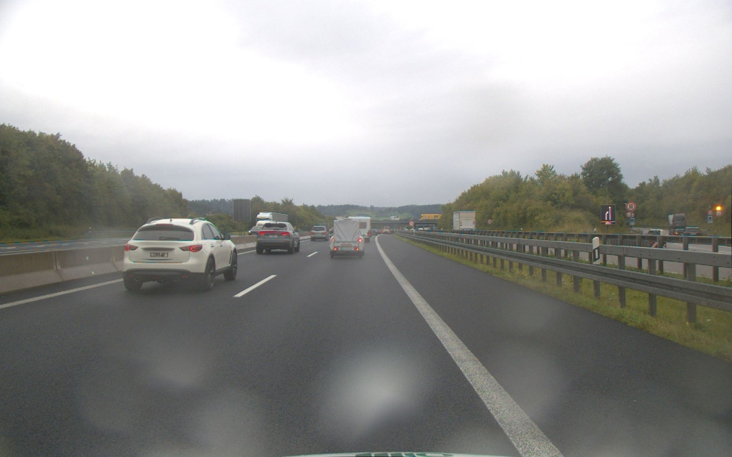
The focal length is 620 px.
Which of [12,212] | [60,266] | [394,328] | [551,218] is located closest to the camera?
[394,328]

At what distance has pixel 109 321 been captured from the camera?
9821mm

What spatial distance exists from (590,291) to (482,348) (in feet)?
27.6

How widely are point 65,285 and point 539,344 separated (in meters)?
12.3

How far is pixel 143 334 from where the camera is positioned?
8544 millimetres

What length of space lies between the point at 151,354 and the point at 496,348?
426 centimetres

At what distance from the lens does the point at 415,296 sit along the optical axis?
13.7 m

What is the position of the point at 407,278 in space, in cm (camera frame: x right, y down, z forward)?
(108, 153, 1859)

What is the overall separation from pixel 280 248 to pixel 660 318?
975 inches

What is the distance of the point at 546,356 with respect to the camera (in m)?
7.38

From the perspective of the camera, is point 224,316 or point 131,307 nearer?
point 224,316

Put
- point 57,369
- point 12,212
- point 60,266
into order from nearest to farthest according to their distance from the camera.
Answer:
1. point 57,369
2. point 60,266
3. point 12,212

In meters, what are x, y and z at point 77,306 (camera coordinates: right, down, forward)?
(-5.52, 1.46, 11.54)

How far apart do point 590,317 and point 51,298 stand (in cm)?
1068

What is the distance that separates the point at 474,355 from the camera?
7352mm

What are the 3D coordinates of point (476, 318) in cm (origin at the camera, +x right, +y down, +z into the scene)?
(178, 152, 1046)

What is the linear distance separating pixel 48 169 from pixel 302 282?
6935cm

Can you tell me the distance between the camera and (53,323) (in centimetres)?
957

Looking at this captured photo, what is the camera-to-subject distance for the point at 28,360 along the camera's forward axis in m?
6.99

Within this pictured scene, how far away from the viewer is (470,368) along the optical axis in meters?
6.67

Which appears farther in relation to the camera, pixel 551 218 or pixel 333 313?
pixel 551 218

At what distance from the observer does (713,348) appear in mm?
8040

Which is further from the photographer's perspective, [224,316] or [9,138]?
[9,138]
